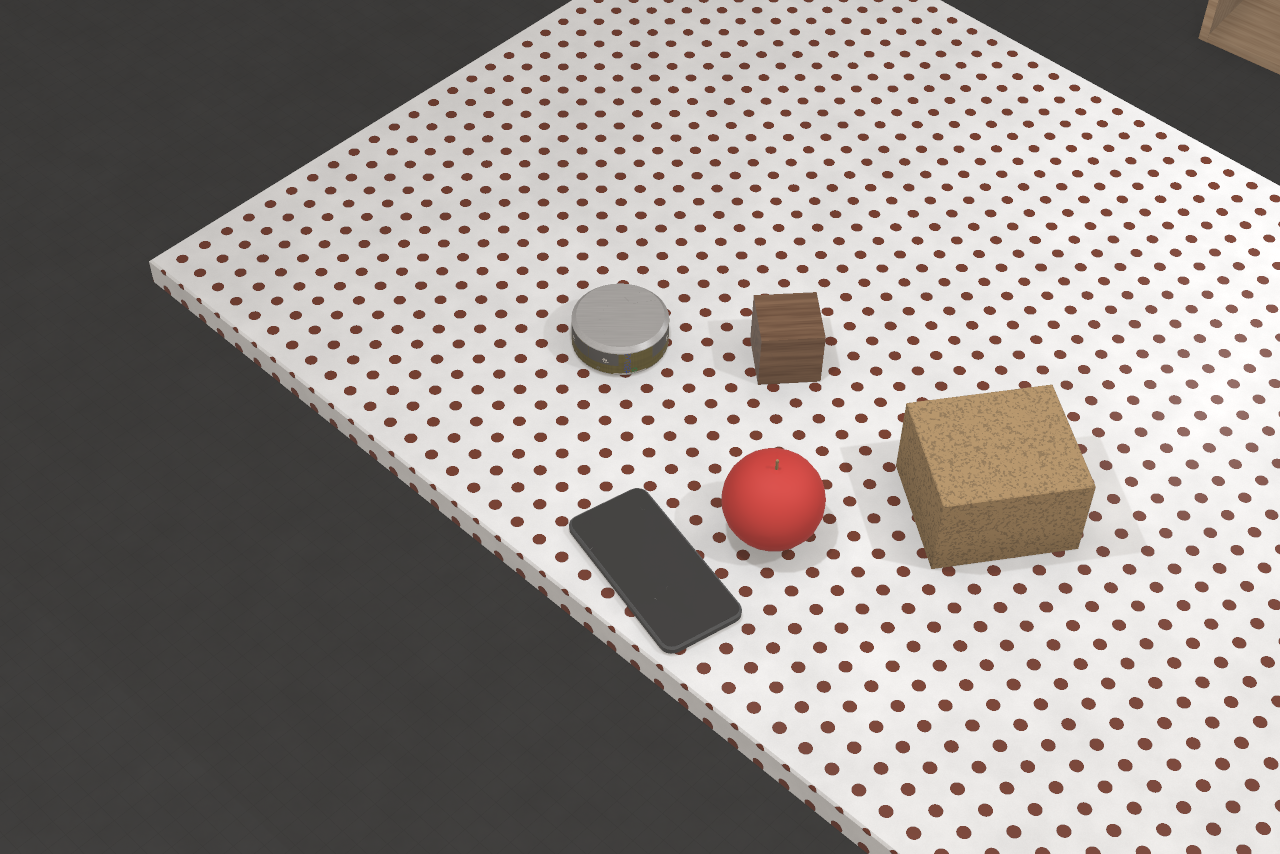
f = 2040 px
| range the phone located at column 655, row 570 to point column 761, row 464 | 0.4ft |
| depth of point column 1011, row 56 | 6.8ft |
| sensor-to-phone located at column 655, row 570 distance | 5.3ft |
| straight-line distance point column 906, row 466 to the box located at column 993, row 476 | 0.3ft |
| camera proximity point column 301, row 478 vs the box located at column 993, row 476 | The box located at column 993, row 476 |
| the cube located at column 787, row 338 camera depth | 5.7ft |
